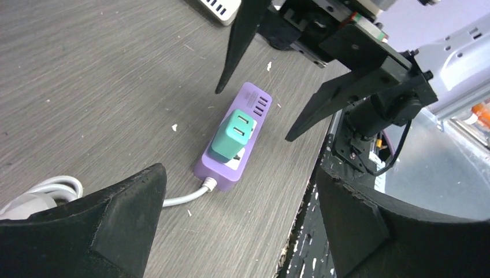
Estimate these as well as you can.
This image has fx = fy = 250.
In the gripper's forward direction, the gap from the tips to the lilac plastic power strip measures 18 cm.
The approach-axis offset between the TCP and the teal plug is 7 cm.
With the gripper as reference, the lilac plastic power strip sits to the right.
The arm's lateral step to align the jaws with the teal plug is 1 cm left.
